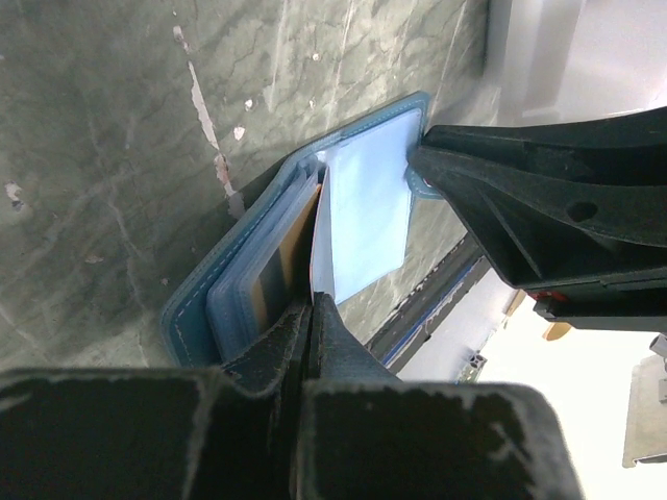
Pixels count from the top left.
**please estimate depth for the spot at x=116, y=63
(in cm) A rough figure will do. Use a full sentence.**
The z-distance from the camera to the spot at x=116, y=63 is 9cm.

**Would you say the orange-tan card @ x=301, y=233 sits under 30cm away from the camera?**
Yes.

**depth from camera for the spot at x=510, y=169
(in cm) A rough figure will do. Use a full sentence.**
The camera sees the spot at x=510, y=169 at a depth of 16cm.

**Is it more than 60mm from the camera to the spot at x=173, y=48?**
Yes.

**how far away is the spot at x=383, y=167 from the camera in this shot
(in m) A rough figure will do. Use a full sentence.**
The camera sees the spot at x=383, y=167 at a depth of 0.18m.

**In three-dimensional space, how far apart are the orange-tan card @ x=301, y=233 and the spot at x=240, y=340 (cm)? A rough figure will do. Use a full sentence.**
The estimated distance from the spot at x=240, y=340 to the orange-tan card @ x=301, y=233 is 4cm.

